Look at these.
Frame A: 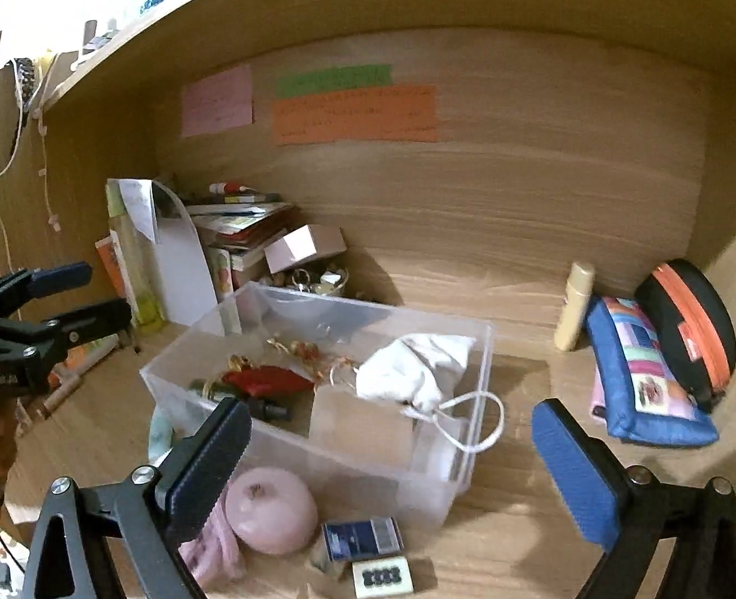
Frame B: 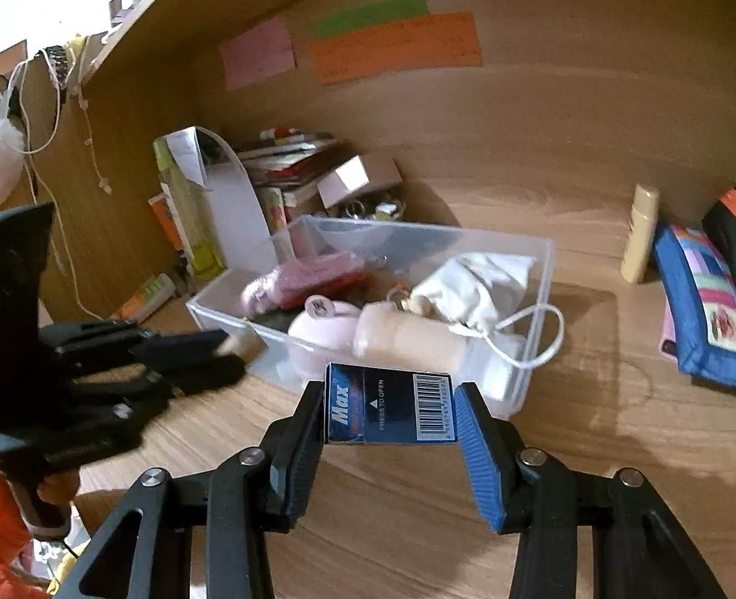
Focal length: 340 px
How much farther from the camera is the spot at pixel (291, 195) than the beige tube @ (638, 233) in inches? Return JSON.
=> {"answer_in": 5.0}
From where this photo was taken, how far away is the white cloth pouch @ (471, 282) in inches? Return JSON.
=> {"answer_in": 8.6}
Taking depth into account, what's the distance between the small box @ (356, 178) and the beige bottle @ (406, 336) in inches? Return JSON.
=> {"answer_in": 8.6}
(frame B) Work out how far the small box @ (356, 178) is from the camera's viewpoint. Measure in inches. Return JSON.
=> {"answer_in": 13.9}
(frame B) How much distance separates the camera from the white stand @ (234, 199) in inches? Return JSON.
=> {"answer_in": 15.2}
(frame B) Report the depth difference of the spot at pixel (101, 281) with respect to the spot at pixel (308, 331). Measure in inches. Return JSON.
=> {"answer_in": 6.5}
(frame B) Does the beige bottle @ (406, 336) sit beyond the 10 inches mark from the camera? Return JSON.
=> {"answer": false}
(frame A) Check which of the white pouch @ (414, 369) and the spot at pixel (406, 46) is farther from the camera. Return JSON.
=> {"answer": "spot at pixel (406, 46)"}
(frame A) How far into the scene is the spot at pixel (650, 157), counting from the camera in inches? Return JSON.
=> {"answer_in": 9.6}
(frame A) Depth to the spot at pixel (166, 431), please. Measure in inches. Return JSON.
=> {"answer_in": 10.2}
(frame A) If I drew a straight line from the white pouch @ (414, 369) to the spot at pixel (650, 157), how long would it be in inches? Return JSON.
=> {"answer_in": 13.0}
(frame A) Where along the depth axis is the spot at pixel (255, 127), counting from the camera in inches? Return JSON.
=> {"answer_in": 15.6}
